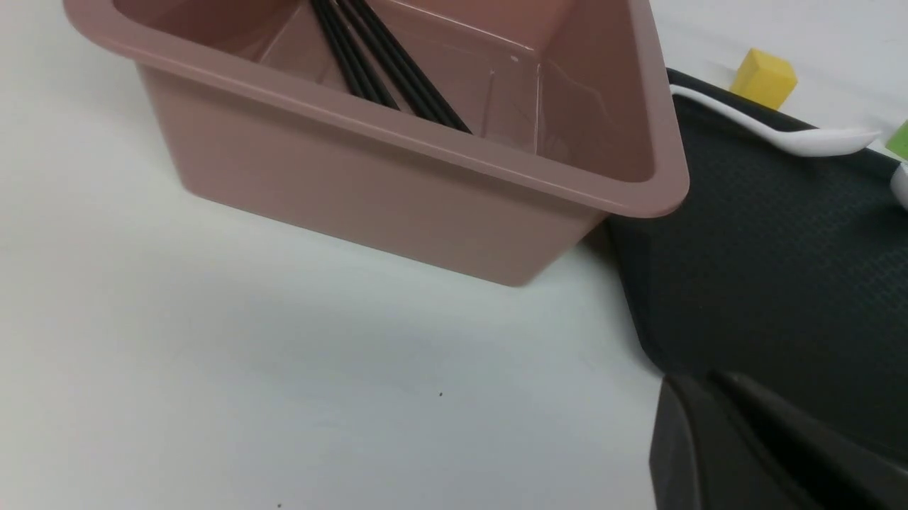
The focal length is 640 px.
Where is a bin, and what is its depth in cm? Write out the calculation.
Position in the image: (397, 184)
Endpoints: (166, 143), (681, 143)
Apparent span = 681 − 166 = 515 px
True span ≈ 20.5 cm
Depth = focal length × true span ÷ apparent span = 640 × 20.5 ÷ 515 = 25.5 cm
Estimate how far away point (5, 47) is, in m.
0.309
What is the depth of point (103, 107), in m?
0.302
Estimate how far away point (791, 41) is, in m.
0.608
